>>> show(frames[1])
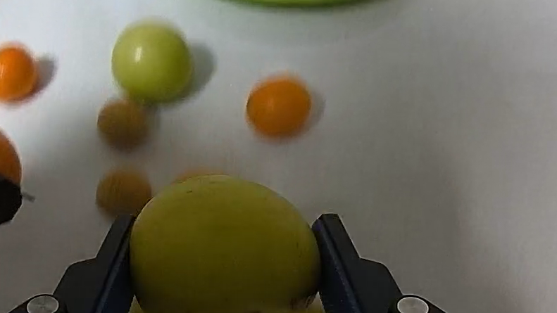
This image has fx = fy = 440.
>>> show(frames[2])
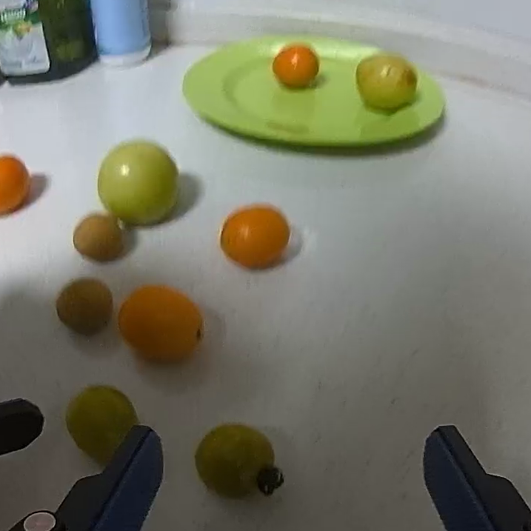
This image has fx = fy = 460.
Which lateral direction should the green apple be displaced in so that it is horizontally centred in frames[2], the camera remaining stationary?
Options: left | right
right

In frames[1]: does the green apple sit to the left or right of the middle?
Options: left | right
left

